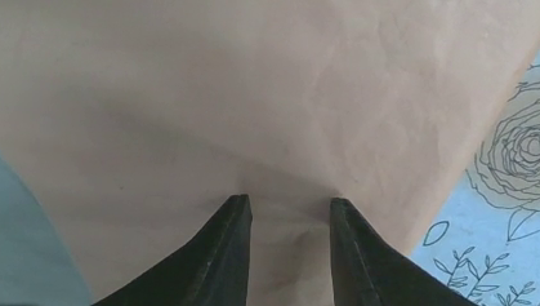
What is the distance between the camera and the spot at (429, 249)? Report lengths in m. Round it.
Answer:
around 0.16m
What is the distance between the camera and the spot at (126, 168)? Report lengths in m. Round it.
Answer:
around 0.15m
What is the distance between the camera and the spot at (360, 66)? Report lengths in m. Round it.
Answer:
around 0.13m
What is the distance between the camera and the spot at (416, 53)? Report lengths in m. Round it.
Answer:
around 0.13m
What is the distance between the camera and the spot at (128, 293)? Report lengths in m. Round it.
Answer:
around 0.09m
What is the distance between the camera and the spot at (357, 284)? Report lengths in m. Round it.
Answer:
around 0.09m
